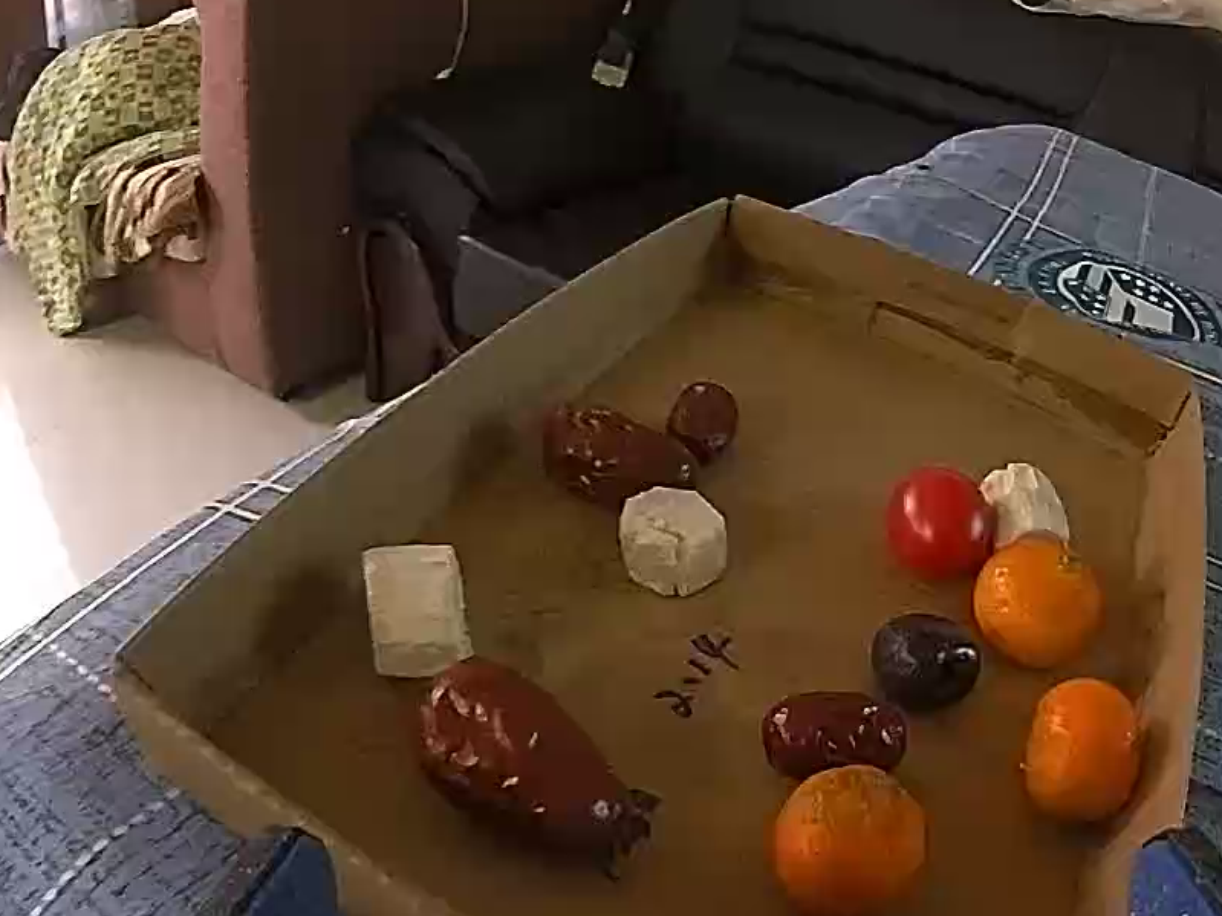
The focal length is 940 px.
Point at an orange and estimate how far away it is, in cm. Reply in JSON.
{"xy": [854, 828], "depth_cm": 17.4}
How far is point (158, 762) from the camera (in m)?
0.17
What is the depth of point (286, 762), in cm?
18.9
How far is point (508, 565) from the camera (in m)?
0.24
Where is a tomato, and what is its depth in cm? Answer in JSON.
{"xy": [938, 525], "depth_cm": 25.4}
